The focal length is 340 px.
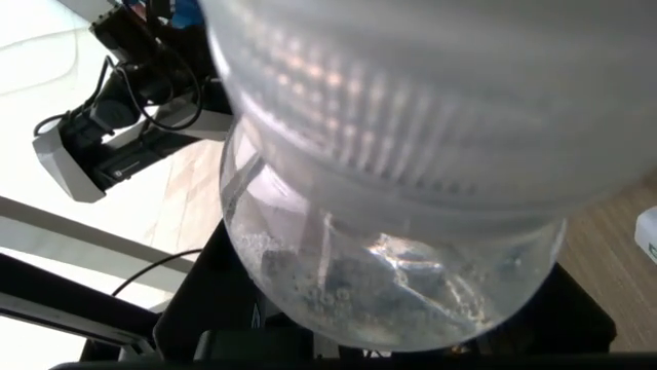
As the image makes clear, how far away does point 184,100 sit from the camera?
47.5cm

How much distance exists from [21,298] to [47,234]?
1.346m

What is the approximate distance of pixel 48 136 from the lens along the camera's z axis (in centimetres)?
49.2

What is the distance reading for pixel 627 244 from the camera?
29.3 cm

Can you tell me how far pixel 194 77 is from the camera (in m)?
0.459

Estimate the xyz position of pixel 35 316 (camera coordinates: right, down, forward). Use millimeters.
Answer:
(-220, 101, 251)

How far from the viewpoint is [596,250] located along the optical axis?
12.04 inches

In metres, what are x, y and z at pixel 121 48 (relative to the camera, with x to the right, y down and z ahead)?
(-0.263, -0.171, 0.427)

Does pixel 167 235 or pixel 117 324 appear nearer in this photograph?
pixel 117 324

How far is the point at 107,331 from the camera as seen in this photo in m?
0.289

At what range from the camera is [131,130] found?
1.699ft

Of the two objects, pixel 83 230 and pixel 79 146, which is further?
pixel 83 230

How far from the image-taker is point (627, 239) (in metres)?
0.295

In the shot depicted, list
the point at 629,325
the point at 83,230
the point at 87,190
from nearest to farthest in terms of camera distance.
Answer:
the point at 629,325, the point at 87,190, the point at 83,230

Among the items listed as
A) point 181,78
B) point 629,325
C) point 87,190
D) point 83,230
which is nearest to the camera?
point 629,325

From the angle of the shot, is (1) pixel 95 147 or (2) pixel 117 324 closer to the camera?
(2) pixel 117 324

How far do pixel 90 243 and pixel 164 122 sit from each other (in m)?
1.190

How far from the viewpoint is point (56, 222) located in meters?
1.305

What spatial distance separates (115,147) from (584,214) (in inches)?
24.50

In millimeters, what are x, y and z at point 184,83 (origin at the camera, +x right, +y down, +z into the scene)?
(-198, -137, 465)

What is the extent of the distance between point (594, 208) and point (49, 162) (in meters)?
0.697

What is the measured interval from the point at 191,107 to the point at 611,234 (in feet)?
1.676

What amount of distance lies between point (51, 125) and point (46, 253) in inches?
44.01
